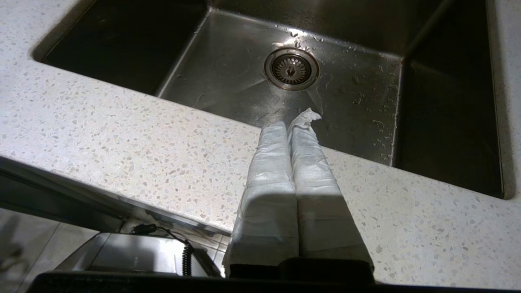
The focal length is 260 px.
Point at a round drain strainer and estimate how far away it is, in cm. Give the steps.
Location: (290, 64)
Edge pixels: (264, 69), (318, 69)
Size in pixels = 318 - 264 = 54 px
Actual size ≈ 12.5 cm
Distance = focal length · actual size / size in pixels = 260 · 12.5 / 54 = 60.2 cm
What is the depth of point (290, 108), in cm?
55.6
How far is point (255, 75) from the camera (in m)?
0.59
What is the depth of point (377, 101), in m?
0.57
